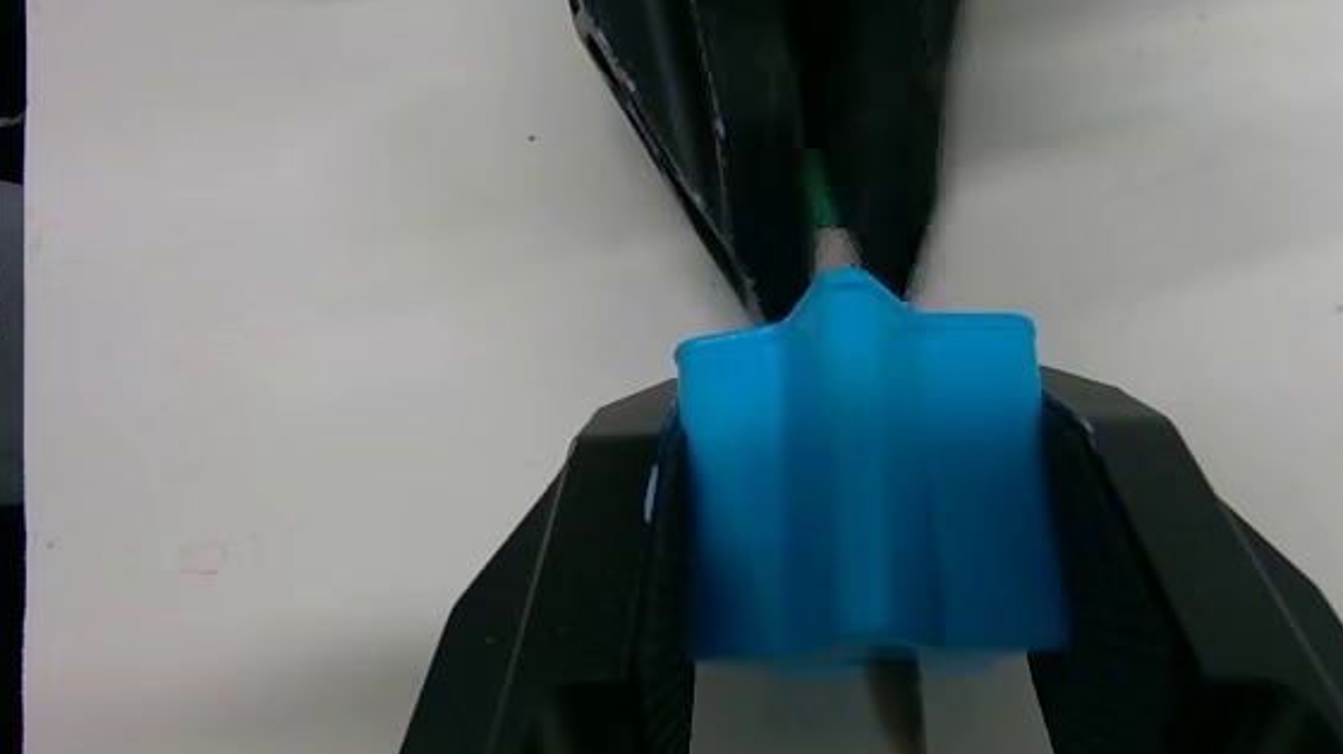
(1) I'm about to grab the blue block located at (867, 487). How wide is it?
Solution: Something like 2.9 centimeters.
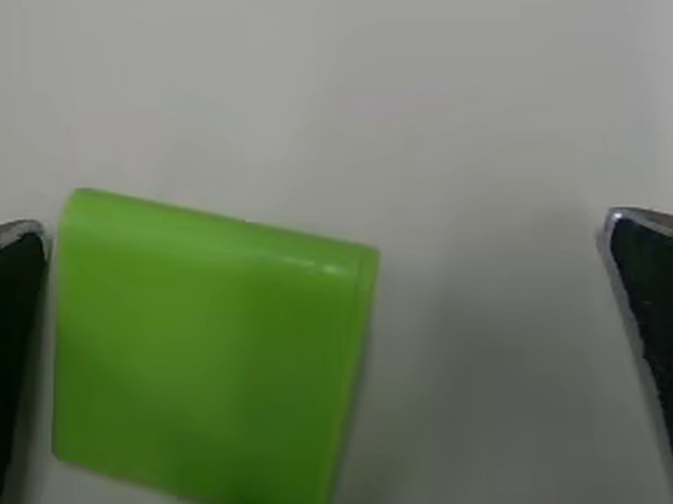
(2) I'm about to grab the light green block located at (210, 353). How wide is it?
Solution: Something like 3.0 centimeters.
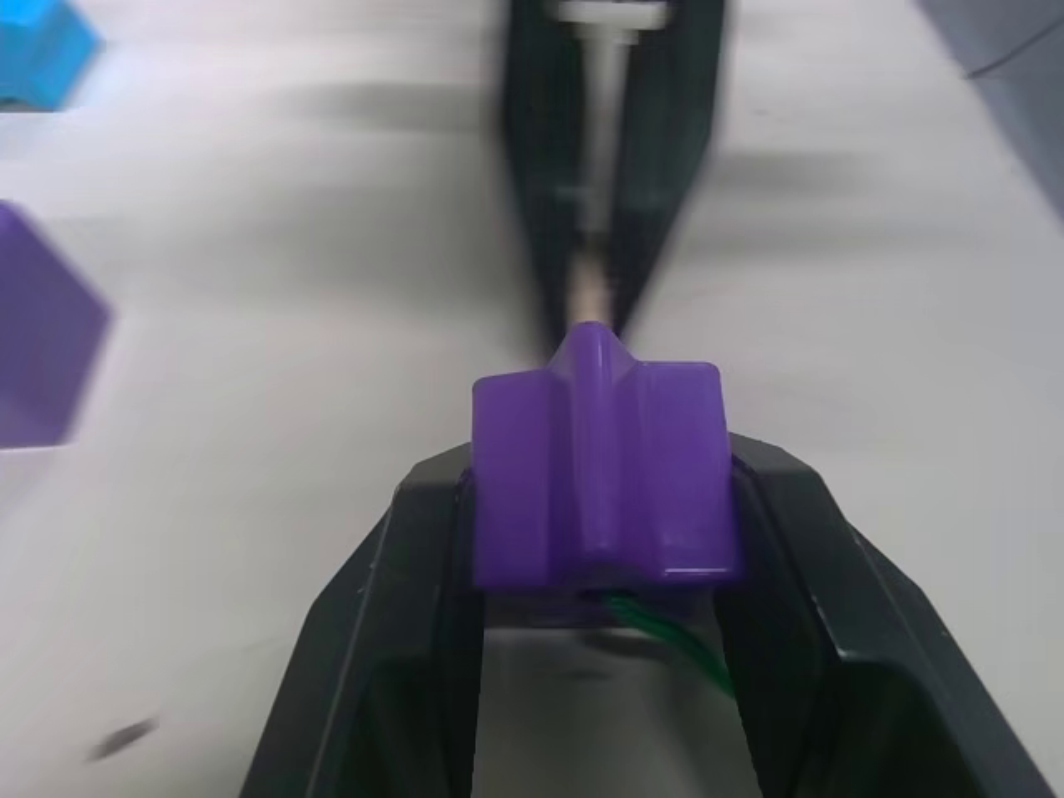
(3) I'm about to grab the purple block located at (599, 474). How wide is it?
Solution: Something like 3.0 centimeters.
